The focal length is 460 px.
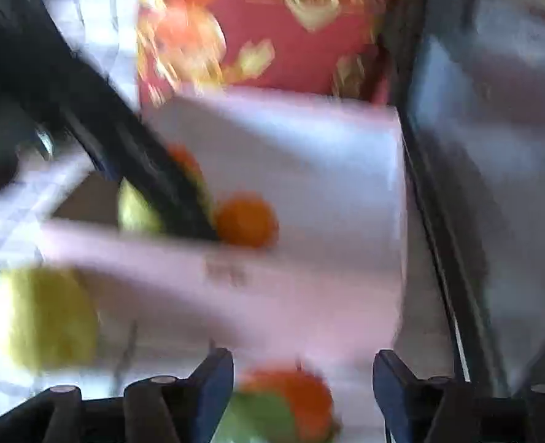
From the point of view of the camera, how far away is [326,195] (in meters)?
0.368

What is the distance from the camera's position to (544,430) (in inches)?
2.49

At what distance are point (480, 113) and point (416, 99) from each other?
166 millimetres

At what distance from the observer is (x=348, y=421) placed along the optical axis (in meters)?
0.216

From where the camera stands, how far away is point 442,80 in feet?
1.108

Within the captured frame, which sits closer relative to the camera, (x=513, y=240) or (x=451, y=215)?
(x=513, y=240)

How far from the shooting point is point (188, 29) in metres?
0.376

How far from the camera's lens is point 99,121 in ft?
0.536

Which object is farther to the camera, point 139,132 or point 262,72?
point 262,72

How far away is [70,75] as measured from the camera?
152 mm

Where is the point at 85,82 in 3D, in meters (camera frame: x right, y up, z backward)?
(-0.070, 0.052, -0.156)

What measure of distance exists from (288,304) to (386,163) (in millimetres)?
193

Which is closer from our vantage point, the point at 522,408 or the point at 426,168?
the point at 522,408

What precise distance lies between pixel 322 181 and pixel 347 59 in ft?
0.348

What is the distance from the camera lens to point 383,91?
1.299 feet

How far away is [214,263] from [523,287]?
140mm

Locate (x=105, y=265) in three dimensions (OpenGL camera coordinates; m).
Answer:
(-0.088, -0.022, -0.230)

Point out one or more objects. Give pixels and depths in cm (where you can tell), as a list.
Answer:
- box [234,292]: 21.9 cm
- green leaf [264,416]
